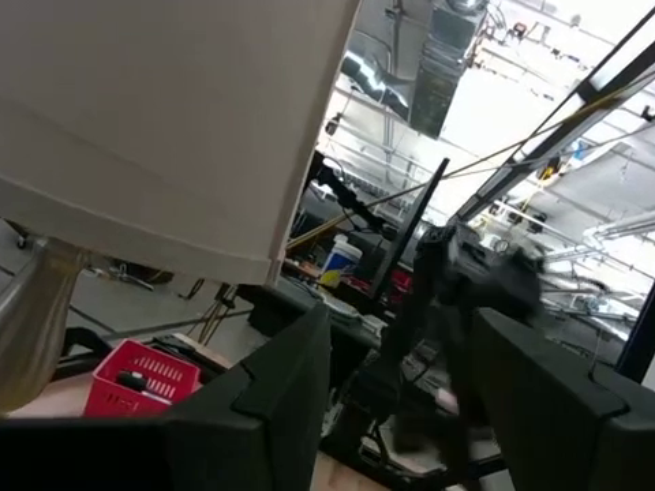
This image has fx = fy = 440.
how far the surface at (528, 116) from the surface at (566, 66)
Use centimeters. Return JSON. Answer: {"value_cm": 64.7}
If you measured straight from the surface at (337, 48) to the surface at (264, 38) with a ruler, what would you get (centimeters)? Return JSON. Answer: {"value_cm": 5.7}
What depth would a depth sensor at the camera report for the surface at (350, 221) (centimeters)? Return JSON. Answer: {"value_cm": 159.5}
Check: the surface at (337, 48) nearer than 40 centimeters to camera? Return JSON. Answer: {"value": true}
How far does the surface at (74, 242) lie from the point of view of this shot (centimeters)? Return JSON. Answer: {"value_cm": 19.7}
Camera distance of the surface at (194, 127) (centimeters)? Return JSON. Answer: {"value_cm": 21.8}
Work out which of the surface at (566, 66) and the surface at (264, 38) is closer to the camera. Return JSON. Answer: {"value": "surface at (264, 38)"}
